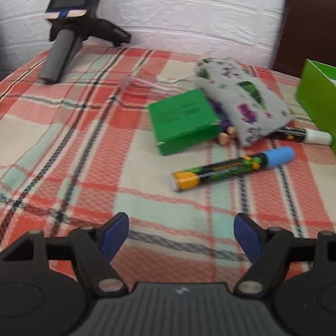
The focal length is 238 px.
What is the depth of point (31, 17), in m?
0.39
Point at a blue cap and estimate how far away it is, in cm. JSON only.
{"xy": [279, 157], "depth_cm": 21.9}
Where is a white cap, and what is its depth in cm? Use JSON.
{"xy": [319, 137], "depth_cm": 25.2}
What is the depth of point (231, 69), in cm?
25.7
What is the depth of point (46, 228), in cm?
15.0
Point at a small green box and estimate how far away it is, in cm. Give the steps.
Location: (183, 120)
Edges: (153, 131), (216, 111)
Apparent span = √((216 - 153)² + (131 - 111)²) = 66 px
Physical span ≈ 6.0 cm
Depth = focal length × physical span / apparent span = 238 × 6.0 / 66 = 21.6 cm
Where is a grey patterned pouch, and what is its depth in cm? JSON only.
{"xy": [242, 100], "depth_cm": 23.6}
